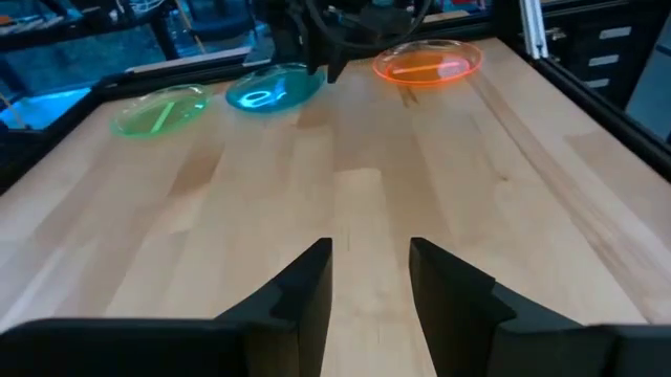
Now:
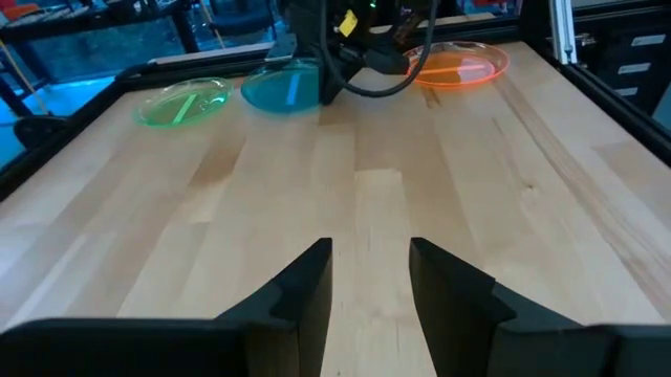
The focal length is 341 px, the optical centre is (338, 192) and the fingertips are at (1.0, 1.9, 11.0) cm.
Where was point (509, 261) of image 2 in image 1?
[486, 252]
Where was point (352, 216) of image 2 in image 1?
[333, 217]
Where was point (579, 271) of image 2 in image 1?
[551, 258]
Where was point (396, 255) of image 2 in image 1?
[377, 254]
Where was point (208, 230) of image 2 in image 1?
[188, 239]
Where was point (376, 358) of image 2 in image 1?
[357, 357]
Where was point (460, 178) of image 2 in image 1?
[438, 174]
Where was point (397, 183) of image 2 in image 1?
[377, 183]
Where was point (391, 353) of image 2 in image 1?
[372, 351]
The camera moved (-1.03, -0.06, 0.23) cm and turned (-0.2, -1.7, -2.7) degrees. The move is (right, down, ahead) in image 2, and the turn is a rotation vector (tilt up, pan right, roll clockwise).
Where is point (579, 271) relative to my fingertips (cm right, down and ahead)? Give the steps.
In image 1: (551, 258)
Lens distortion: small
With the camera's turn undone = (551, 258) rotated by (0.2, 1.7, 2.7) degrees = (562, 268)
Shift in x = 562 - 579 = -17 px
Pixels from centre = 562 - 338 = 224 px
Depth = (focal length * move right - pixels from centre * move ahead) / shift = (341 * (-1.03) - 224 * 0.23) / (-17) = (-351.23 - 51.52) / (-17) = -402.75 / (-17) = 23.7 cm
Right of the camera ~ 17.0 cm
Down from the camera ~ 5.6 cm
Offset = (right, down, depth) - fingertips = (17.0, 5.6, 23.7) - (1.0, 1.9, 11.0) = (16.0, 3.7, 12.7) cm
If I closed now, would that point be between the fingertips? no
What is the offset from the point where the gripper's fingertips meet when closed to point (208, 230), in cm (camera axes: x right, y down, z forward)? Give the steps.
In image 1: (188, 239)
Lens distortion: small
With the camera's turn undone = (188, 239) rotated by (0.2, 1.7, 2.7) degrees = (198, 230)
Shift in x = 198 - 208 = -10 px
Pixels from centre = 198 - 338 = -140 px
Depth = (focal length * move right - pixels from centre * move ahead) / shift = (341 * (-1.03) - (-140) * 0.23) / (-10) = (-351.23 - (-32.2)) / (-10) = -319.03 / (-10) = 31.9 cm
Right of the camera = (x - centre x) * depth / focal length = (208 - 338) * 31.9 / 341 = -12.2 cm
Down from the camera = (y - centre y) * depth / focal length = (230 - 192) * 31.9 / 341 = 3.6 cm
Offset = (right, down, depth) - fingertips = (-12.2, 3.6, 31.9) - (1.0, 1.9, 11.0) = (-13.2, 1.7, 20.9) cm
If I closed now, would that point be between the fingertips? no
